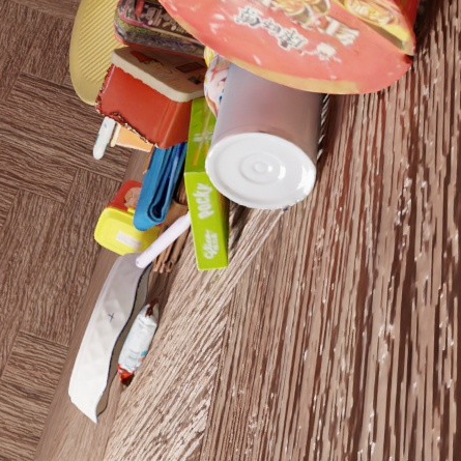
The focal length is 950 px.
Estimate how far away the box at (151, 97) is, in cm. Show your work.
Opposite edges: (108, 68), (202, 101)
True size ≈ 9.5 cm
Apparent size = √((202 - 108)² + (101 - 68)²) = 100 px
Distance from the camera = focal length · true size / apparent size = 950 · 9.5 / 100 = 90.2 cm
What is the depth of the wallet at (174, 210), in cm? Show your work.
Opposite edges: (186, 162), (165, 270)
True size ≈ 12.3 cm
Apparent size = √((186 - 165)² + (270 - 162)²) = 110 px
Distance from the camera = focal length · true size / apparent size = 950 · 12.3 / 110 = 106.2 cm
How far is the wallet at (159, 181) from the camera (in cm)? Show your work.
Opposite edges: (173, 145), (144, 231)
True size ≈ 10.1 cm
Apparent size = √((173 - 144)² + (231 - 145)²) = 91 px
Distance from the camera = focal length · true size / apparent size = 950 · 10.1 / 91 = 105.4 cm
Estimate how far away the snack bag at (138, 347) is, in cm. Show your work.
Opposite edges: (155, 299), (122, 383)
True size ≈ 9.6 cm
Apparent size = √((155 - 122)² + (383 - 299)²) = 90 px
Distance from the camera = focal length · true size / apparent size = 950 · 9.6 / 90 = 101.3 cm
